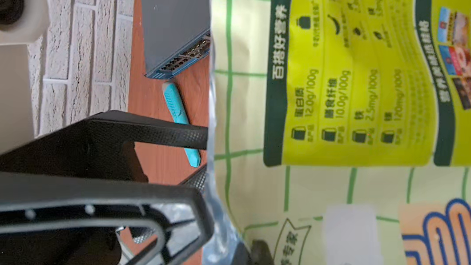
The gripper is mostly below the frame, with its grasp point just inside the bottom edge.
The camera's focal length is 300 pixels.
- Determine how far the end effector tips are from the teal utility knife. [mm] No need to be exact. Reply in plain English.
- roughly 445 millimetres
